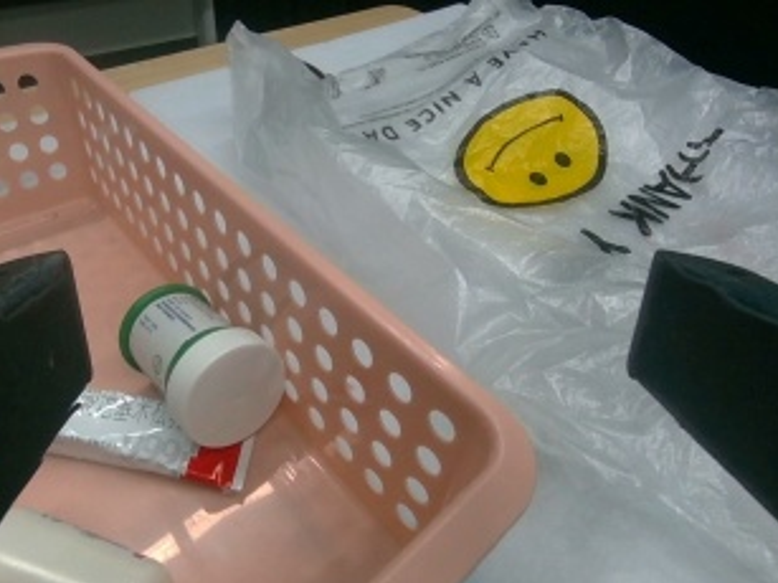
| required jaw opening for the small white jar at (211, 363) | 0.032 meters. |
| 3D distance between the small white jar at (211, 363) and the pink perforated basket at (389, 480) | 0.066 meters. |
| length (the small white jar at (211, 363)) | 0.065 meters. |
